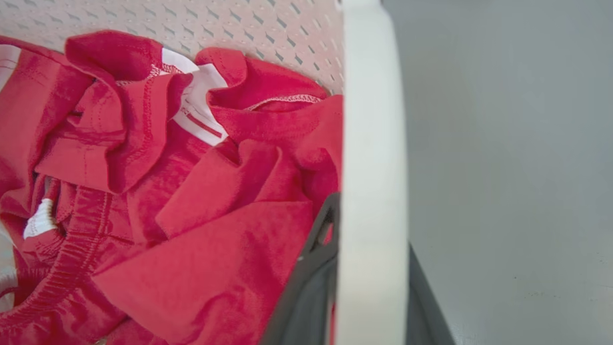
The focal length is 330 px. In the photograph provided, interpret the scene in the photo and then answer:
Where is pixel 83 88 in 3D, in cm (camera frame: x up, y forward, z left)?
(5.1, 21.4, 13.3)

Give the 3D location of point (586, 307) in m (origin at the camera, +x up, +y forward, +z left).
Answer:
(-0.075, 0.158, -0.154)

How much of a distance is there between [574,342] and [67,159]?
0.306 meters

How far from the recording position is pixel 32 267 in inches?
8.81

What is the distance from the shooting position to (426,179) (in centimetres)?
19.4

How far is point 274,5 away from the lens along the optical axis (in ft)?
0.535

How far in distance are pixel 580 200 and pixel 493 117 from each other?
0.222ft

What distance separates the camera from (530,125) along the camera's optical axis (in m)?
0.175

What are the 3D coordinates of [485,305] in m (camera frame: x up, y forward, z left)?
(-0.078, 0.176, -0.103)

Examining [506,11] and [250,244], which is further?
[506,11]

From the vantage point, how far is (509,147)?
0.585 feet

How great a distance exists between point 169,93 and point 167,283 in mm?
105

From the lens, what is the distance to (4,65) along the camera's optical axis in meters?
0.220

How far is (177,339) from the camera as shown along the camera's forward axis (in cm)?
16.3

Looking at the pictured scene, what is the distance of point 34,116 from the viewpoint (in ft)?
0.693

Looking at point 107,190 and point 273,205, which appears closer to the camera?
point 273,205

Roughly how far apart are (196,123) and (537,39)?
0.213m

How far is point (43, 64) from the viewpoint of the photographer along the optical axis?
0.710ft

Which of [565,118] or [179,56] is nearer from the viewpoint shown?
[565,118]

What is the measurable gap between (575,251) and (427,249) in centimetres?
8.2

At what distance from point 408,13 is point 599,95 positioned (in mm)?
125
